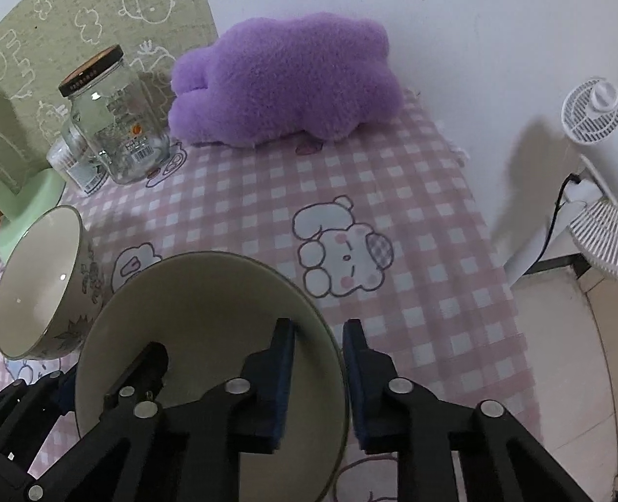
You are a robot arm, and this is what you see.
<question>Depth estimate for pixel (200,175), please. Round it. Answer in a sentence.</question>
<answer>Pixel (200,175) sits 27 centimeters from the camera.</answer>
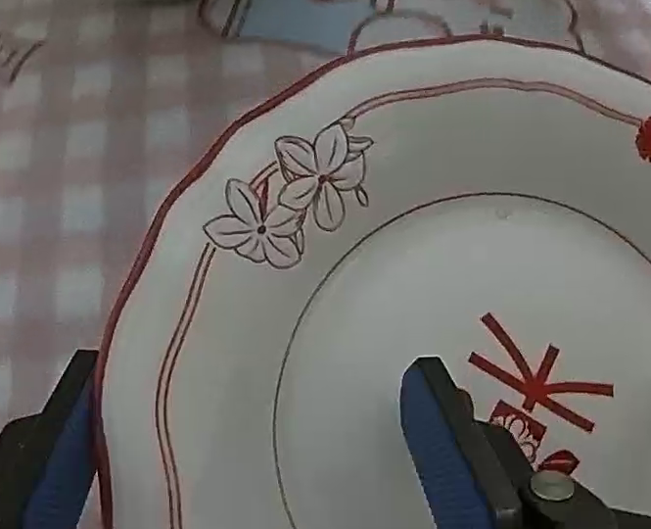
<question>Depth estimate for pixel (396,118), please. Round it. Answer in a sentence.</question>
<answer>Pixel (396,118) sits 14 centimeters from the camera.</answer>
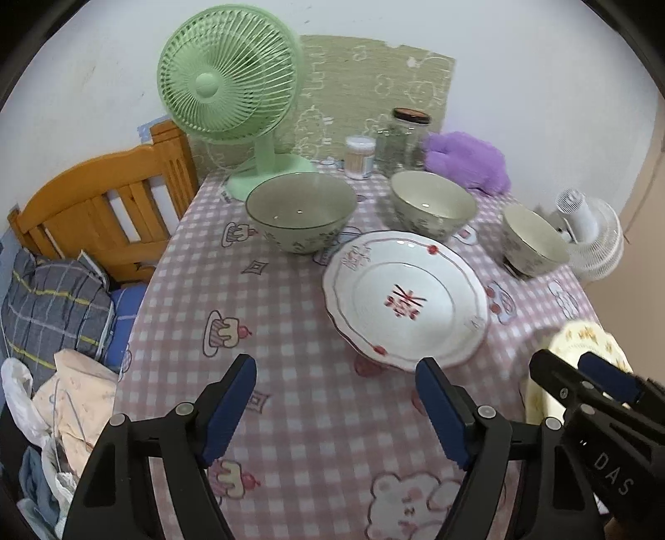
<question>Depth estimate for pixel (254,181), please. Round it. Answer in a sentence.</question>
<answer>Pixel (254,181) sits 40 centimeters from the camera.</answer>
